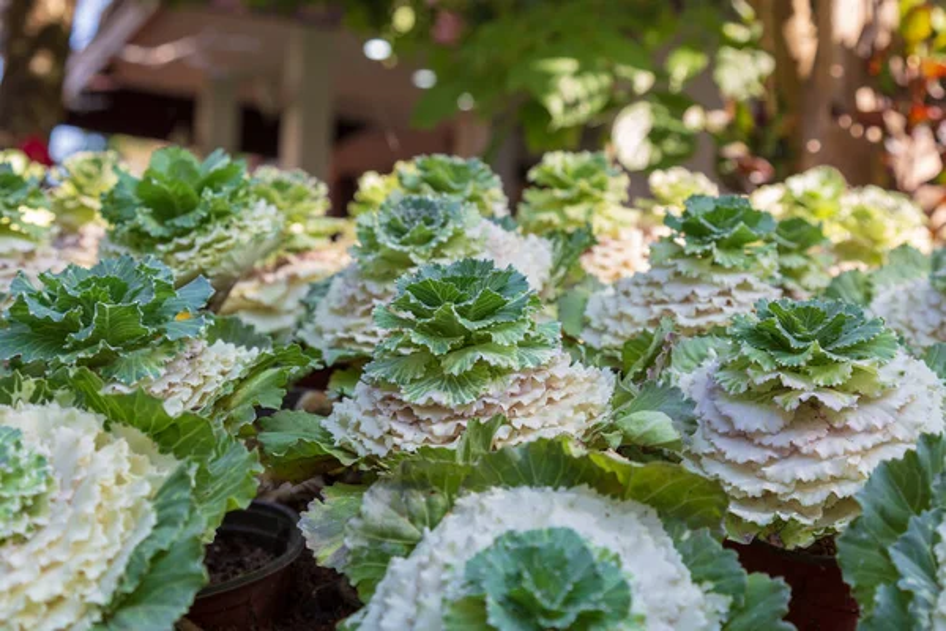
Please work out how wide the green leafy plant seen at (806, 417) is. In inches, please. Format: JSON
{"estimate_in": 6.6}

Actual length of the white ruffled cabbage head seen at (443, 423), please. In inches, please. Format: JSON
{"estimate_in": 8.4}

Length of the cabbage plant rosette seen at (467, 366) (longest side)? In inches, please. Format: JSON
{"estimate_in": 8.6}

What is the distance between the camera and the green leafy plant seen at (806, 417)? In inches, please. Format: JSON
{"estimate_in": 42.6}

